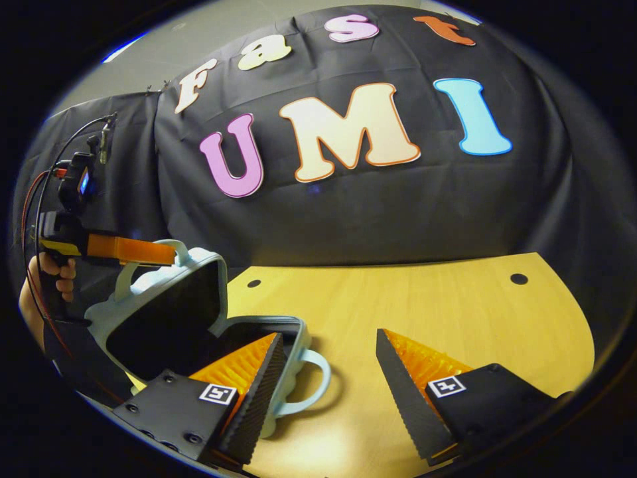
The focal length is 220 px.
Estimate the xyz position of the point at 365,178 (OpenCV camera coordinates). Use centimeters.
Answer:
(13.2, -19.5, 57.5)

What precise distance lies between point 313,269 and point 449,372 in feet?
2.254

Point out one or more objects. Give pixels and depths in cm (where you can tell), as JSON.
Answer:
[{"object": "tabletop", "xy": [432, 311], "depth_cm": 40.9}, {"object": "suitcase", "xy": [180, 311]}]

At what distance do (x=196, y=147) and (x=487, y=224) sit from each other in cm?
110.9

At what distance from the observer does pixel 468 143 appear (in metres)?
0.423

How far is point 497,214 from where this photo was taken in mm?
465

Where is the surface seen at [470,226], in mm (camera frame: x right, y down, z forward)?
(449, -47, 515)

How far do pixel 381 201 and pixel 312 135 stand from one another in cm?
30.5

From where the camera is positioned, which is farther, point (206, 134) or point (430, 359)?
point (206, 134)

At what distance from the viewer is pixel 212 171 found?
0.724m

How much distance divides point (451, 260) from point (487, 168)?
34.4 centimetres

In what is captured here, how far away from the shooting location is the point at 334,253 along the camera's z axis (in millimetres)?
714

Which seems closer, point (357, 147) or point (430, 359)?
point (430, 359)

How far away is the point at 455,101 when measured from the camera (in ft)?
1.274

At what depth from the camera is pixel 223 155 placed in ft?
2.237

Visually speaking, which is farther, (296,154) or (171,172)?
(171,172)

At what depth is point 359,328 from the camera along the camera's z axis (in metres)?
0.428

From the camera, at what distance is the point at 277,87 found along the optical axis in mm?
543
